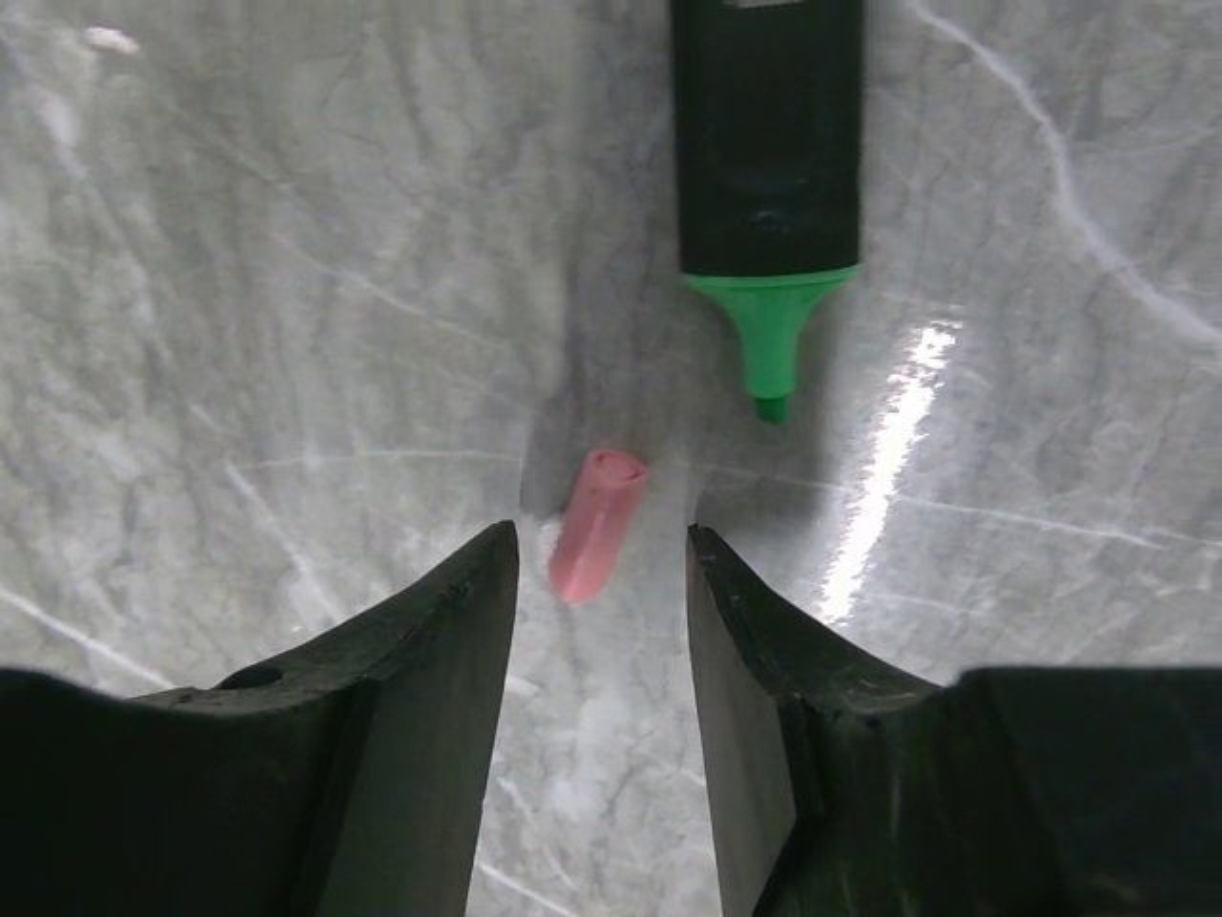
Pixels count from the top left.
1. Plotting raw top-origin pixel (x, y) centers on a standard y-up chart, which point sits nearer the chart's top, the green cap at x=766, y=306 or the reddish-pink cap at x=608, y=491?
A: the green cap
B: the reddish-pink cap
B: the reddish-pink cap
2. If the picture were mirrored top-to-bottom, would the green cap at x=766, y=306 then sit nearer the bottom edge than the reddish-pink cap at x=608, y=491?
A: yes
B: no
A: yes
